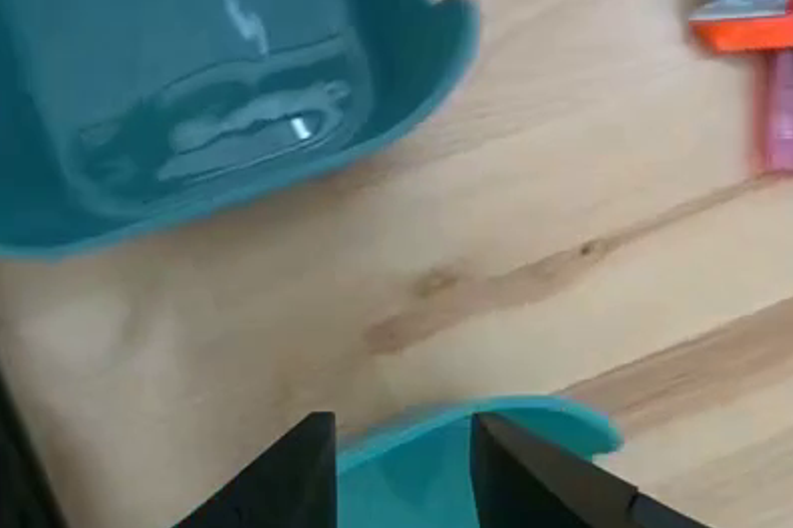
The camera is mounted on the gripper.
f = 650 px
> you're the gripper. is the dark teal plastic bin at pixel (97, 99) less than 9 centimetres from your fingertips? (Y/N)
N
